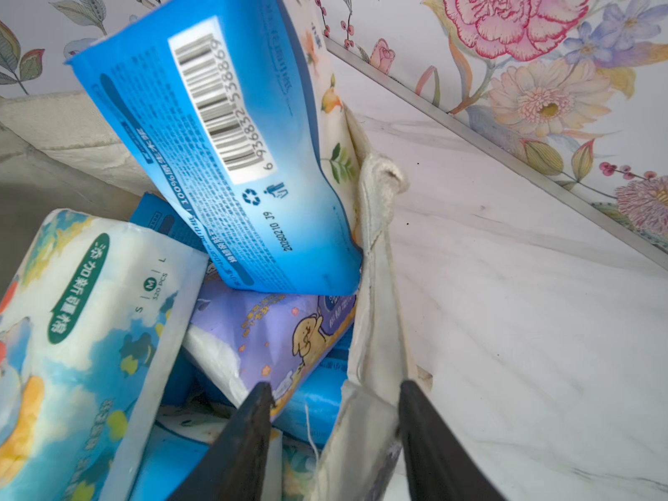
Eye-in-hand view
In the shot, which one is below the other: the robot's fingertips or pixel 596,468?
Pixel 596,468.

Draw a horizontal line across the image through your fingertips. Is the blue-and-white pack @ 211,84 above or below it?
Above.

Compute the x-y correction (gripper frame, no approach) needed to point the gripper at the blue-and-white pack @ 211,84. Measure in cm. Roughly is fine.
Left by 4 centimeters and up by 9 centimeters.

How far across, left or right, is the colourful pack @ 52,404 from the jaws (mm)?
Left by 112 millimeters.

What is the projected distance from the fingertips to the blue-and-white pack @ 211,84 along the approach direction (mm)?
38 millimeters.

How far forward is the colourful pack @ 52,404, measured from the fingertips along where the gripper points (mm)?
8 millimeters.

